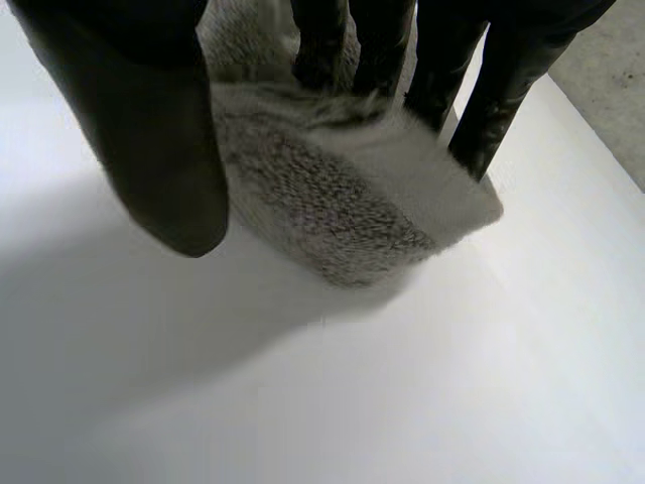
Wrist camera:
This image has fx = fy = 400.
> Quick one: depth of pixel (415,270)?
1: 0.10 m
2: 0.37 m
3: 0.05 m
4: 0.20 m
2
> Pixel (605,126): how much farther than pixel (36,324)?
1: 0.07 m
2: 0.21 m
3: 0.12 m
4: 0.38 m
4
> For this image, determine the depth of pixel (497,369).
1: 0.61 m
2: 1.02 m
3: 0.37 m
3
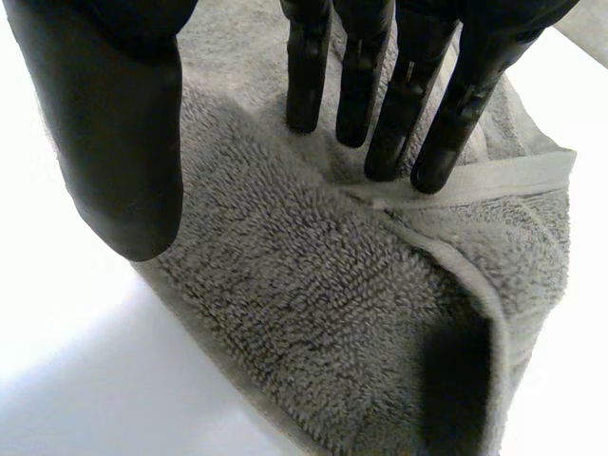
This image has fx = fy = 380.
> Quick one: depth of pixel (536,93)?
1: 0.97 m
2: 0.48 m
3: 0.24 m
2
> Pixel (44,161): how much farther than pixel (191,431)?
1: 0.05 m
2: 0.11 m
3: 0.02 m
1
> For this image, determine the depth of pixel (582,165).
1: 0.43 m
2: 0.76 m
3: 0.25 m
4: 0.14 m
1
